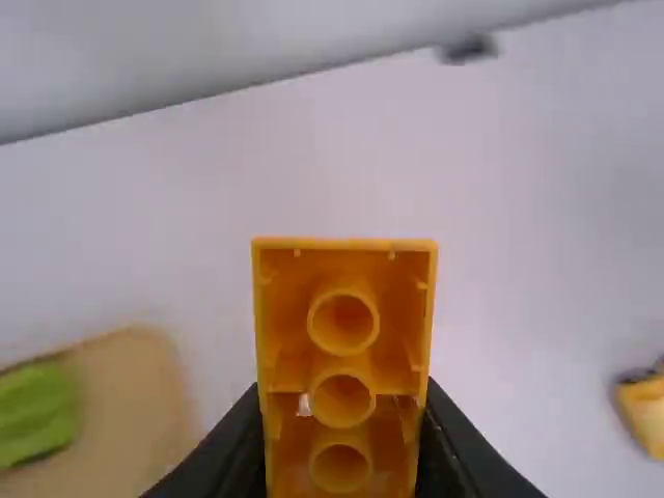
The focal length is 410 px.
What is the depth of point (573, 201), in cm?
38.0
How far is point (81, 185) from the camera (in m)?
0.351
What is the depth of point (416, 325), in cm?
7.5
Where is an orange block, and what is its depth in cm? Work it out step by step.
Location: (344, 363)
Edge pixels: (257, 367), (429, 367)
Apparent span = 429 − 257 = 172 px
Physical span ≈ 3.2 cm
Distance from the camera = focal length × physical span / apparent span = 410 × 3.2 / 172 = 7.6 cm
